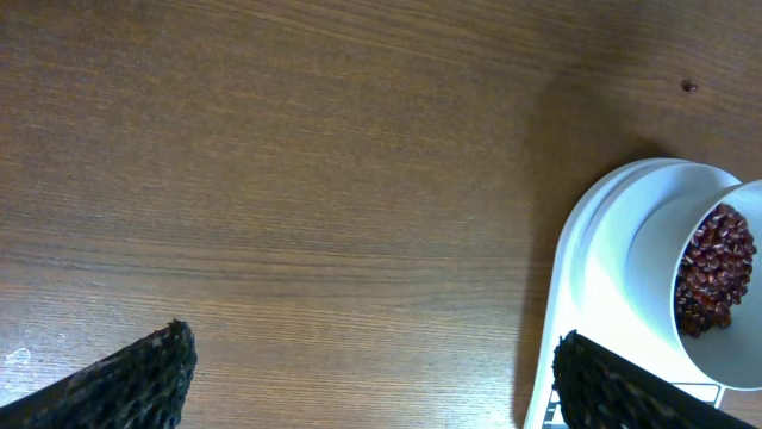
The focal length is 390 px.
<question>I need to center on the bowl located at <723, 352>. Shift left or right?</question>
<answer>right</answer>
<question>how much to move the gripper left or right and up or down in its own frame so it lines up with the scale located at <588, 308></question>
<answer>right 13.7 cm, down 9.4 cm</answer>
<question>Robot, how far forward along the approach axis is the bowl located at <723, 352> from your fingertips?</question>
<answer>11.1 cm</answer>
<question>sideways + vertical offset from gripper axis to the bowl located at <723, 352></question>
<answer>right 21.8 cm, down 11.3 cm</answer>
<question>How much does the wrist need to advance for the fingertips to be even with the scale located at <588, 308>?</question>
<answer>13.0 cm</answer>
